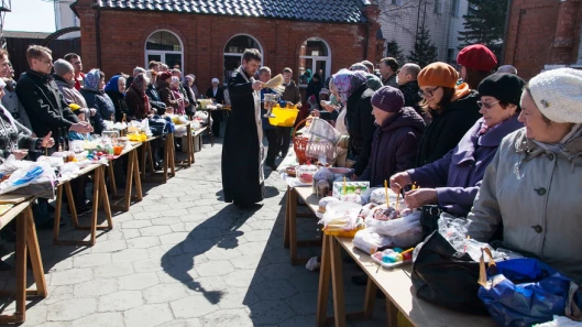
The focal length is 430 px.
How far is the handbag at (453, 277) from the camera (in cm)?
166.3
